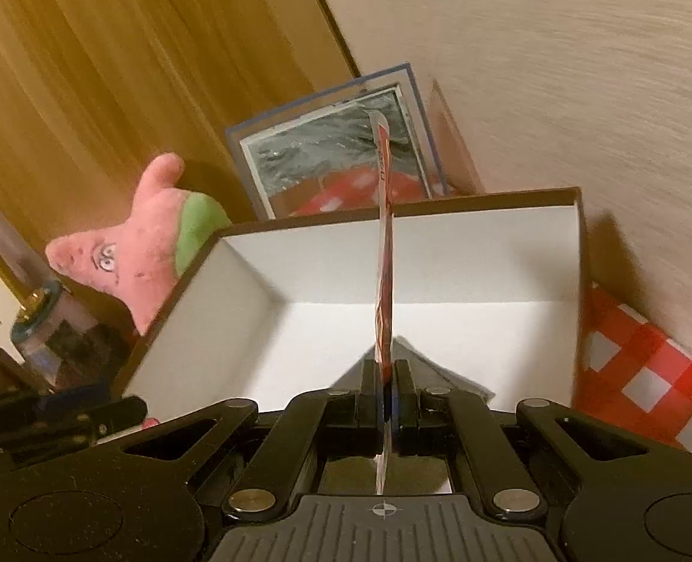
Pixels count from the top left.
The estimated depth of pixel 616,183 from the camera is 25.2 centimeters.
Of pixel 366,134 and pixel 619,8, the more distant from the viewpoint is pixel 366,134.
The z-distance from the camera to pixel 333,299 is 45.7 centimeters.
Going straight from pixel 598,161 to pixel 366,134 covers 22.5 centimeters.
